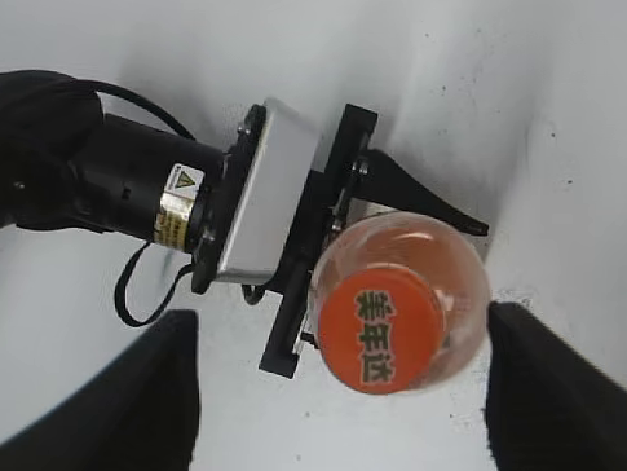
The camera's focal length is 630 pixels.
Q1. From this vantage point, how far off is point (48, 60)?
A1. about 44.0 cm

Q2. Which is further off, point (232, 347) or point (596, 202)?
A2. point (232, 347)

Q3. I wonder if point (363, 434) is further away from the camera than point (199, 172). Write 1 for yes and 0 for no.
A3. 1

